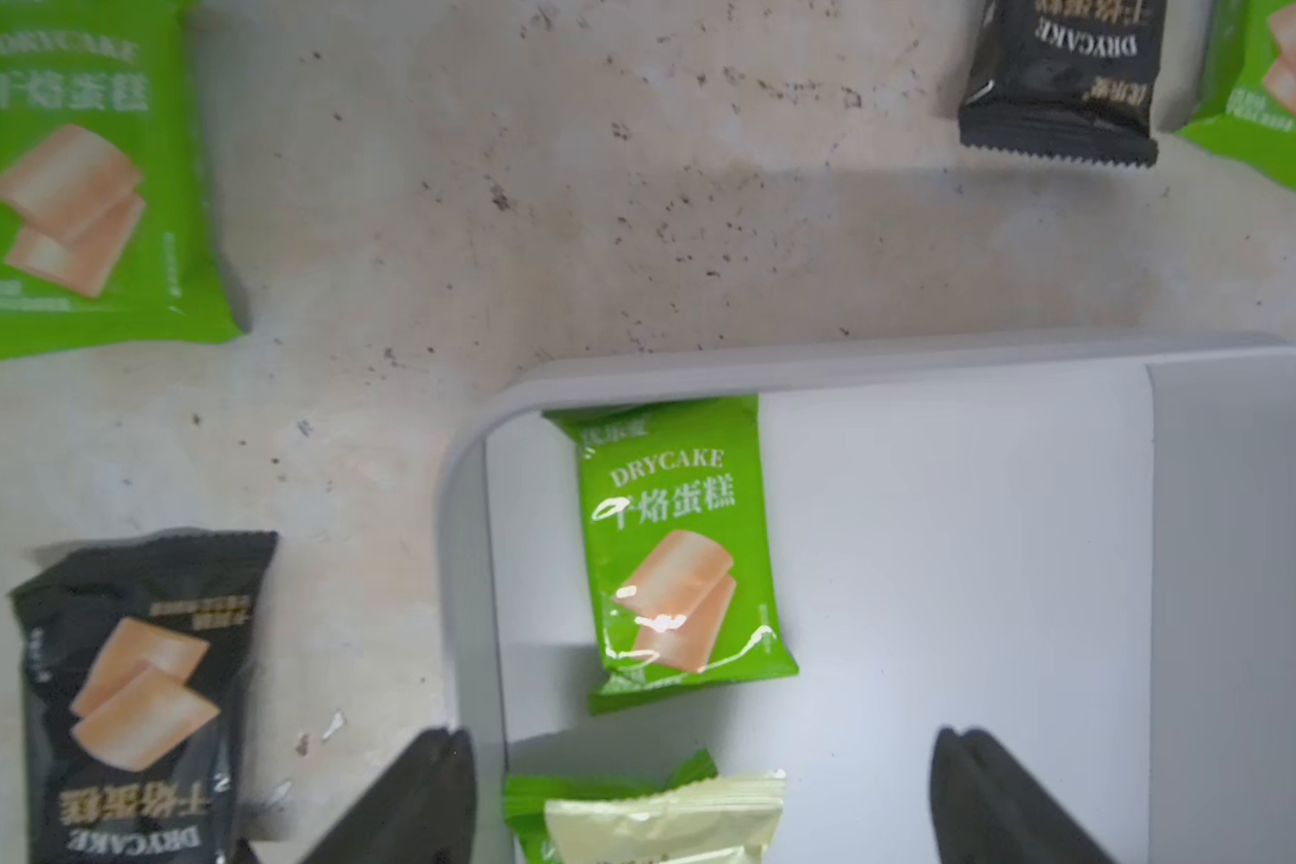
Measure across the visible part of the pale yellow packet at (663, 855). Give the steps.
Physical span ≈ 4.5 cm
Opposite edges: (557, 855), (763, 855)
Span in pixels = 763 - 557 = 206 px
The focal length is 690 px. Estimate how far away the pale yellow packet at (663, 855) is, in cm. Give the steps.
Depth = focal length × physical span / span in pixels = 690 × 4.5 / 206 = 15.1 cm
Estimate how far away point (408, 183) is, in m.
0.16
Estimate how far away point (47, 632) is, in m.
0.15
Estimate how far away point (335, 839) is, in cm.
7.1
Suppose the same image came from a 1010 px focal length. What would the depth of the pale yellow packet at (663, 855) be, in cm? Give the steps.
Depth = focal length × physical span / span in pixels = 1010 × 4.5 / 206 = 22.1 cm
